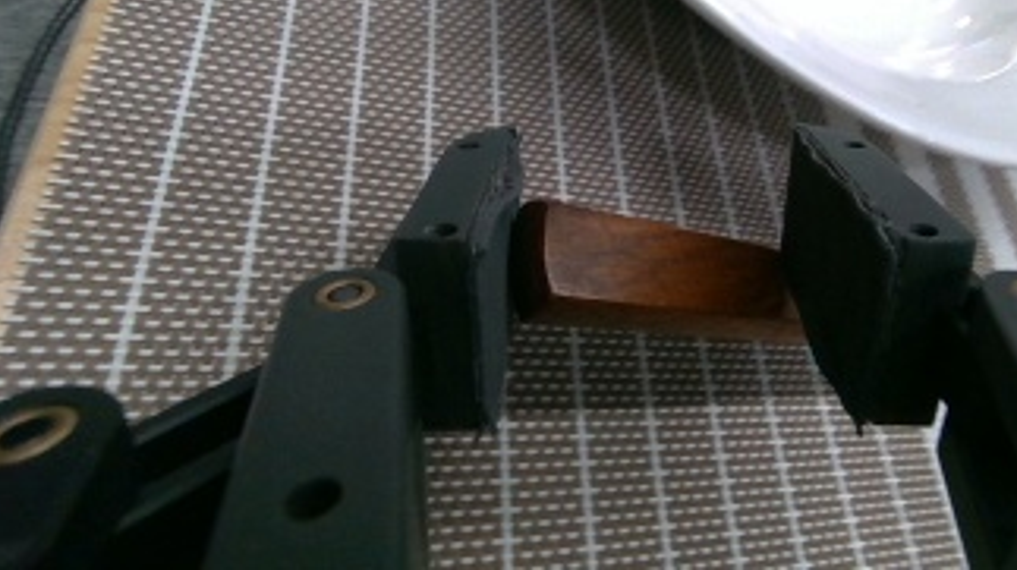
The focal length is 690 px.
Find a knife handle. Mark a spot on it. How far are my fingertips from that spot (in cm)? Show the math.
Where the fingertips would meet: at (672, 204), depth ≈ 11.2 cm
Knife handle: at (653, 272), depth ≈ 9.8 cm
Forward = object depth − fingertip depth = 9.8 − 11.2 = -1.4 cm
Right of the fingertips ≈ -0.4 cm
Down from the fingertips ≈ 1.0 cm
Distance = √(forward² + right² + down²) = √((-1.4)² + (-0.4)² + 1.0²) = 1.8 cm
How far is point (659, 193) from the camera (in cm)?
13.9
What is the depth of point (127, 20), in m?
0.11
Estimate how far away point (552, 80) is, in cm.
14.1
